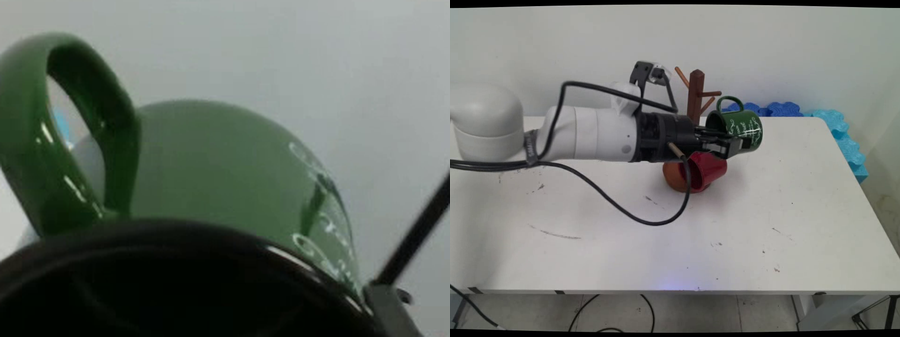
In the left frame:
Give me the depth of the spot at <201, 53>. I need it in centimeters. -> About 105.4 cm.
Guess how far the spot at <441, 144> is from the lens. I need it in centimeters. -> Depth: 103.4 cm.
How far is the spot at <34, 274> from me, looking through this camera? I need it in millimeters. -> Roughly 137 mm from the viewpoint.
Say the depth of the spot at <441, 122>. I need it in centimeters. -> Approximately 102.1 cm.
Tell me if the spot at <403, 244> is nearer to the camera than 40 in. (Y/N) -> Y
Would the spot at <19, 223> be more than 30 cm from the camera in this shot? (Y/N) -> Y
